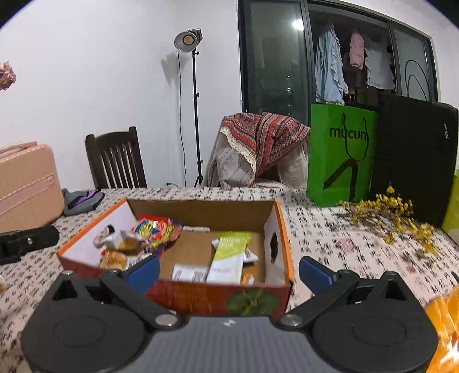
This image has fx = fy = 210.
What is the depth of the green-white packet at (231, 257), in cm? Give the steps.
True size ≈ 4.4 cm
Edges: (214, 254), (243, 260)
Size in the image = √((243 − 214)² + (260 − 254)²) = 30 px
Distance = focal length × true size ÷ size in the image = 210 × 4.4 ÷ 30 = 30.8 cm
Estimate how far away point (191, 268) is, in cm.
33.1
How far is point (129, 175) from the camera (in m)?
1.122
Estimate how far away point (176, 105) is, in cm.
173.8
